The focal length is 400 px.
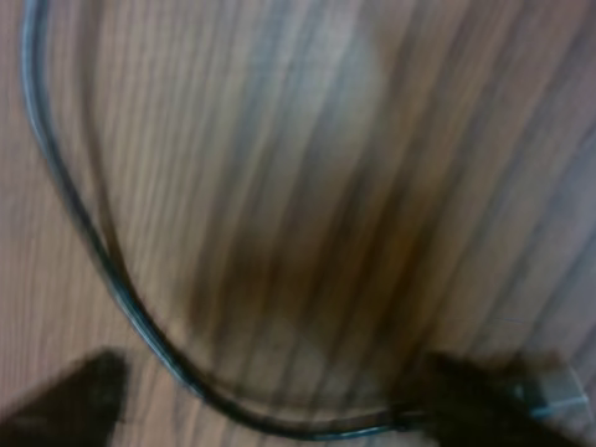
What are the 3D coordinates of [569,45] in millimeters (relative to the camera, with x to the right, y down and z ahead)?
(53, -35, 79)

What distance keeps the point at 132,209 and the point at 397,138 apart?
0.079m

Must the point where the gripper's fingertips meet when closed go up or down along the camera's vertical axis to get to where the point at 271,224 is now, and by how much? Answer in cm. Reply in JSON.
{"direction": "up", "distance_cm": 3.4}

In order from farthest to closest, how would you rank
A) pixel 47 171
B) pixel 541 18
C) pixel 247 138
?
pixel 47 171, pixel 247 138, pixel 541 18

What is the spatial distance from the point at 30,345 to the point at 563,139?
18.5 centimetres

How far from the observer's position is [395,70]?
0.292ft

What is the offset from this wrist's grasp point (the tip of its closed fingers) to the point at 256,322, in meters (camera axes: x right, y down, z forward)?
(-0.008, -0.005, 0.024)

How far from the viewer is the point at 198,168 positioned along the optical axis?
0.109m

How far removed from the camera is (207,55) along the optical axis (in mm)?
99

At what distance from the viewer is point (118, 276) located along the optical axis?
0.417 ft

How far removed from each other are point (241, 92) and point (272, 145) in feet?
0.050

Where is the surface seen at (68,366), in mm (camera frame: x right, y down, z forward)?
(-88, 55, 150)

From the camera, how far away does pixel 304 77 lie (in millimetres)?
94

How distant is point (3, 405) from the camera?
170 mm

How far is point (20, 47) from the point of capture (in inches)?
4.46

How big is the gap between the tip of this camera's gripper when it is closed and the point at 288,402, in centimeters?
3.7

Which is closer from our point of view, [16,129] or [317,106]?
[317,106]

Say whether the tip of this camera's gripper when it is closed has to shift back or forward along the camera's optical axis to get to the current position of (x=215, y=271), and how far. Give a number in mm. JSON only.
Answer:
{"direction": "forward", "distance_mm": 23}

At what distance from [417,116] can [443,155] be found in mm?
11

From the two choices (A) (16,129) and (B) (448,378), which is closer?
(B) (448,378)

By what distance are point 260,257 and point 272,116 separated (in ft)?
0.126

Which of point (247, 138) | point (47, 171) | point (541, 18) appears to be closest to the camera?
point (541, 18)

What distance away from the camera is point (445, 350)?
106mm

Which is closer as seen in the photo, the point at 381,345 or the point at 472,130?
the point at 472,130

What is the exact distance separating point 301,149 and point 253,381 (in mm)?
74

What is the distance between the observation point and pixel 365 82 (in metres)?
0.091

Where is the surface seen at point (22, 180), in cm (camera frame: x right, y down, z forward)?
(-9.1, -1.4, 12.8)
